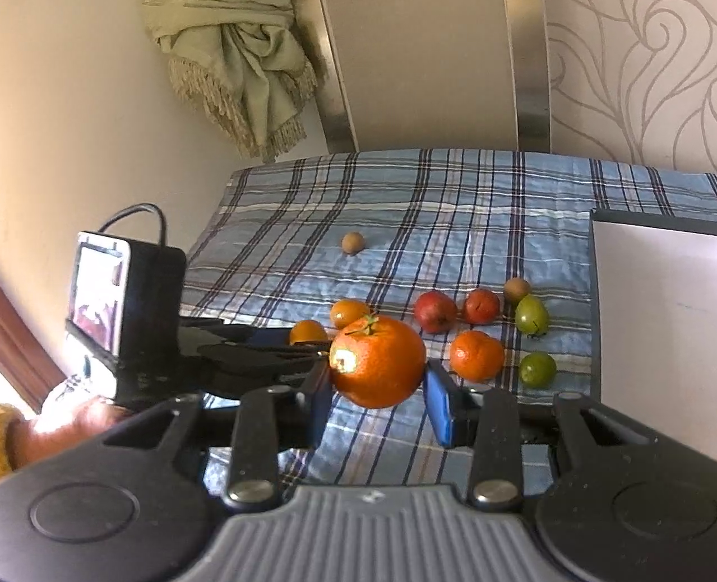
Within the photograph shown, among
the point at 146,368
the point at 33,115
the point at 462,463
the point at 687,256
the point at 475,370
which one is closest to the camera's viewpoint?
the point at 146,368

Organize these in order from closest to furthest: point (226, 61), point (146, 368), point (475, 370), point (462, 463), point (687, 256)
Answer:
point (146, 368) < point (462, 463) < point (475, 370) < point (687, 256) < point (226, 61)

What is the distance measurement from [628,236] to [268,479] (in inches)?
16.10

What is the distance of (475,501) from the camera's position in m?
0.06

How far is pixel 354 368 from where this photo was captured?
5.24 inches

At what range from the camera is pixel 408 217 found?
48.7cm

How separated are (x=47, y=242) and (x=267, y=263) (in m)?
0.31

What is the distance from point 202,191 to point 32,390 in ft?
1.36

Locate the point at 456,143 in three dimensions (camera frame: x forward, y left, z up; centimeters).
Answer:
(63.6, -15.8, 24.0)

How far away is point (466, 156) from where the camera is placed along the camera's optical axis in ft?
1.72

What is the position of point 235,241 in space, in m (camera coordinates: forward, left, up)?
(0.533, 0.164, 0.065)

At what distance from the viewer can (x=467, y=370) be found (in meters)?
0.28

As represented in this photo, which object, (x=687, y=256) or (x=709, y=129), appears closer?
(x=687, y=256)

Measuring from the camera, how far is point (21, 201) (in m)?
0.39

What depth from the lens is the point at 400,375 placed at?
13.3 cm

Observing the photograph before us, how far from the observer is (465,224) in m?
0.45

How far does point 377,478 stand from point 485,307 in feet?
0.52

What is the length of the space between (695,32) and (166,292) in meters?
0.74

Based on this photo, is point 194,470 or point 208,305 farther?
point 208,305

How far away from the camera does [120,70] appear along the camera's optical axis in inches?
18.60

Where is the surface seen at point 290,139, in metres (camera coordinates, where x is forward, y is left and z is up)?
(0.653, 0.114, 0.249)

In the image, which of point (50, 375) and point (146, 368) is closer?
point (146, 368)

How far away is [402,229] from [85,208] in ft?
1.41
